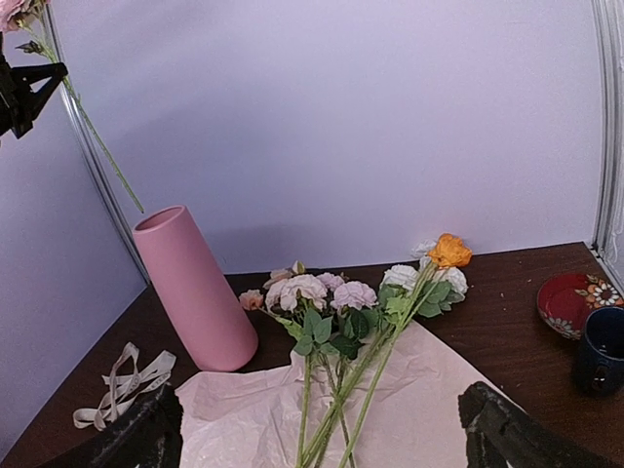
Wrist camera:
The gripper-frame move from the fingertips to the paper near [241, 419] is 10.0 centimeters to the left, 28.5 centimeters down and 18.2 centimeters forward.
